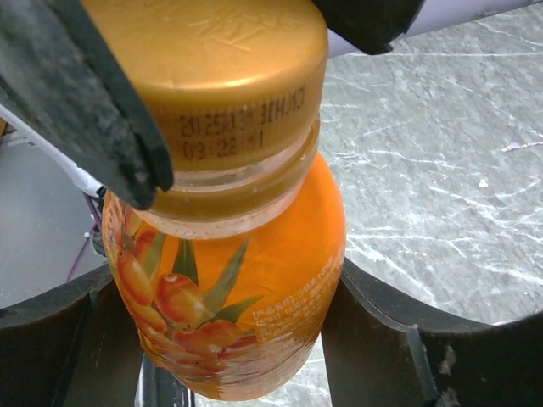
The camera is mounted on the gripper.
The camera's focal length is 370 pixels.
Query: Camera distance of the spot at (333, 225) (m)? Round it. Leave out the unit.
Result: 0.09
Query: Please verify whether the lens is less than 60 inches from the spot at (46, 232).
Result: Yep
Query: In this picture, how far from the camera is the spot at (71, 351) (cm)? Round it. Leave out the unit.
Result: 7
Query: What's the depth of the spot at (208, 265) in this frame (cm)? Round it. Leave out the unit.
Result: 7
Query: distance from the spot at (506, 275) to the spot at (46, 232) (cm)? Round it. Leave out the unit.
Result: 68
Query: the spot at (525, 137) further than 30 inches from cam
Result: Nope
